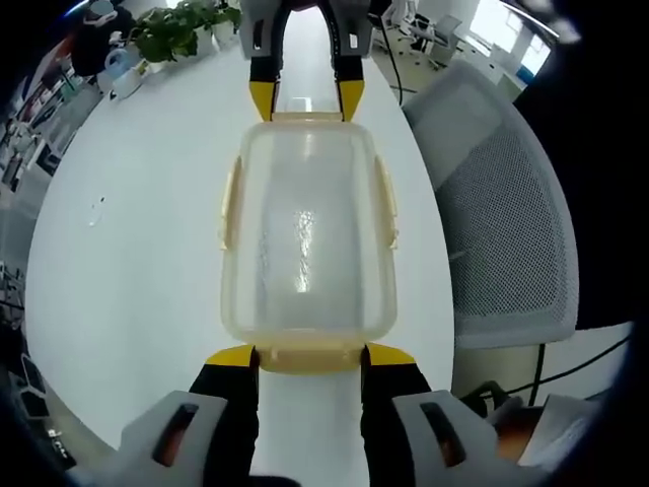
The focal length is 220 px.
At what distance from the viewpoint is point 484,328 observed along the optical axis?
19.5cm

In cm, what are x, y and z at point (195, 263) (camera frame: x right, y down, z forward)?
(-14.9, 2.2, 22.8)

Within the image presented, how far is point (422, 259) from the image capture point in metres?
0.245

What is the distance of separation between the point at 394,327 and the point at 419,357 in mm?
52

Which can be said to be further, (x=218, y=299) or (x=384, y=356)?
(x=218, y=299)

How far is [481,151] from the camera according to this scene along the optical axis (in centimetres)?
22.7

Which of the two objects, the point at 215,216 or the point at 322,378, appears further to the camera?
the point at 215,216

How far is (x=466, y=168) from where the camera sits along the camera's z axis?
25.8cm

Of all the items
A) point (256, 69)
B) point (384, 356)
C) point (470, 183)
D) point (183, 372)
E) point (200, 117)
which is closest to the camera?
point (384, 356)

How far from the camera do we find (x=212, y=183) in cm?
26.3

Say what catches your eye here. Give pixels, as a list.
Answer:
- broad white bench [132, 254]
- clear rectangular plastic food container [308, 239]
- grey mesh office chair [508, 223]

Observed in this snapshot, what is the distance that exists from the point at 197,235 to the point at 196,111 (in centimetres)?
28.6

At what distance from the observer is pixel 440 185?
30.9 cm

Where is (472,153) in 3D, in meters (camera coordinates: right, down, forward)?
(0.234, -0.140, 0.245)

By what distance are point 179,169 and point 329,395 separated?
1.211 ft

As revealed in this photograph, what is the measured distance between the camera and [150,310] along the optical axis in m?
0.205

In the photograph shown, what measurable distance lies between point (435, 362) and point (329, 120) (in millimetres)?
287

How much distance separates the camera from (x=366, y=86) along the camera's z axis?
1.187 ft
